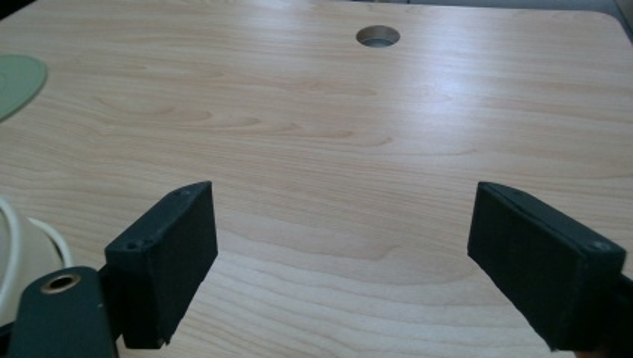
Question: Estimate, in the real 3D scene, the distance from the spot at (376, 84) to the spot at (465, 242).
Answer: 17.5 cm

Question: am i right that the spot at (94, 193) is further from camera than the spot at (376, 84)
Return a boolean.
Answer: false

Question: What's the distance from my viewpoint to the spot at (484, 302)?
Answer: 18.6 cm

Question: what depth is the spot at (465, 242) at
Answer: 20.9 cm

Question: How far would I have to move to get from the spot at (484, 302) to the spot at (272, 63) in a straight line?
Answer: 29.5 cm

